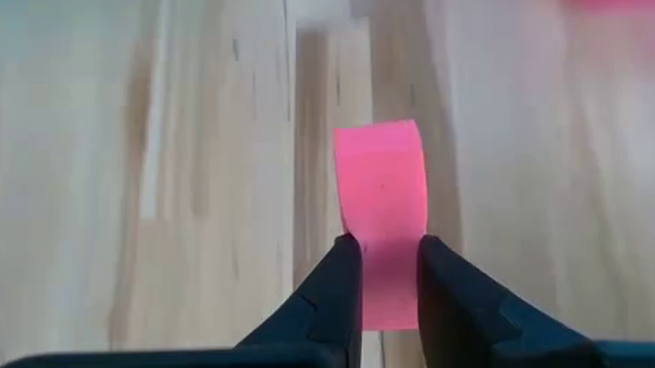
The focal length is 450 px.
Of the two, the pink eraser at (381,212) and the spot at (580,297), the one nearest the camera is the pink eraser at (381,212).
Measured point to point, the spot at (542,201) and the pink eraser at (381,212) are 6.3 inches apart.
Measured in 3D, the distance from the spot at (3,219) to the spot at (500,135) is 11.1 inches.
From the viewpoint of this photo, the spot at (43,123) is 10.9 inches away.
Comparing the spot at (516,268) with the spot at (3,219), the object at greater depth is the spot at (3,219).
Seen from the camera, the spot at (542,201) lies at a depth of 8.8 inches.
